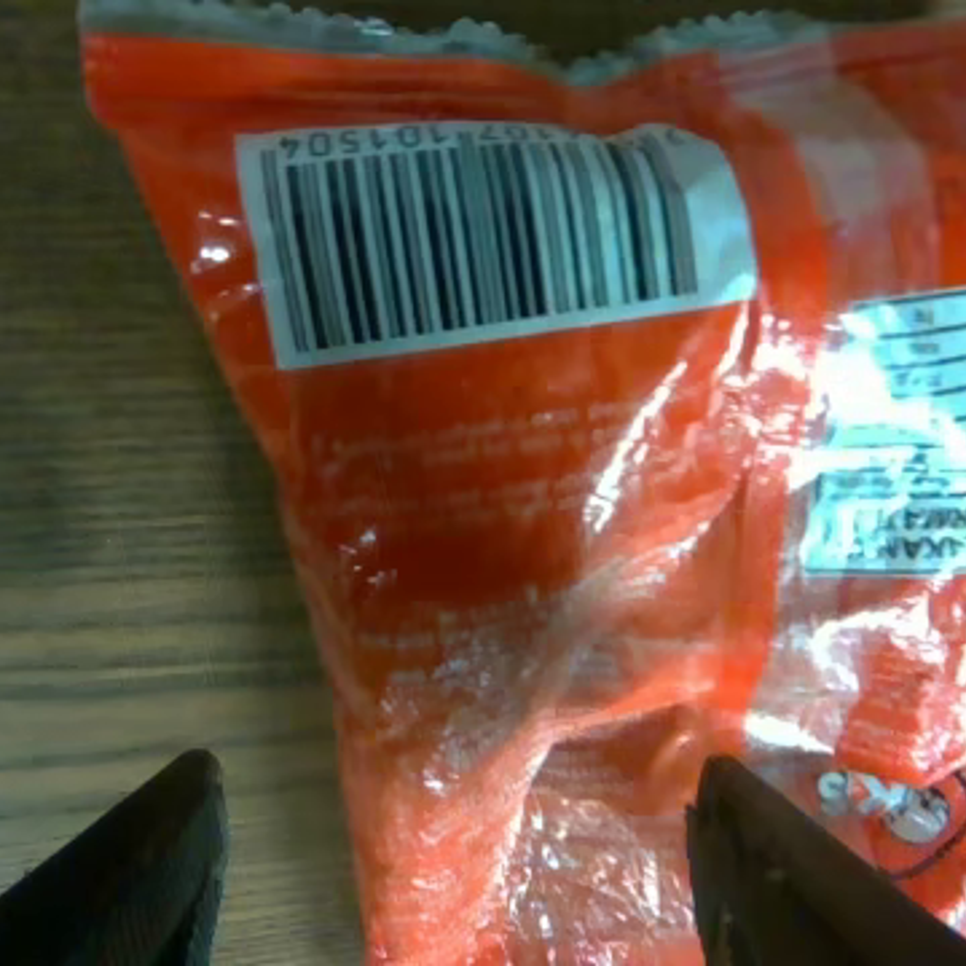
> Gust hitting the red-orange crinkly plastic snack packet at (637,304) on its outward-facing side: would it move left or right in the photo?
left
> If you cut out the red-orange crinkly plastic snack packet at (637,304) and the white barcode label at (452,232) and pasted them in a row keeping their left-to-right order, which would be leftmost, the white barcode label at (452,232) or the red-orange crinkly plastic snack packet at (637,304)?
the white barcode label
